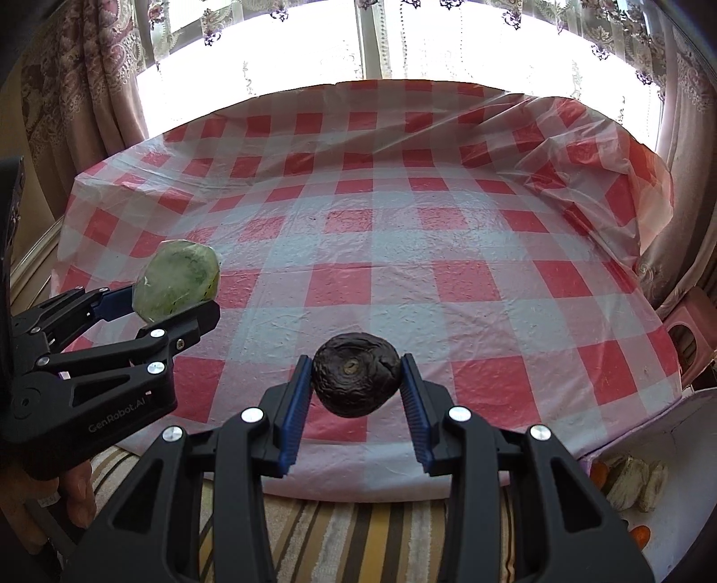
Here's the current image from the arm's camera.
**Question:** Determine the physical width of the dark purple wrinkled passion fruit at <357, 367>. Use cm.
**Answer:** 3.6 cm

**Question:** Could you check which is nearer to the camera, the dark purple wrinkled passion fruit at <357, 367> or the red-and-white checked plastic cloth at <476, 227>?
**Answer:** The dark purple wrinkled passion fruit

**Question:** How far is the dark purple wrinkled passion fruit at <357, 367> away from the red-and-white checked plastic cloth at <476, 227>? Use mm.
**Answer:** 255 mm

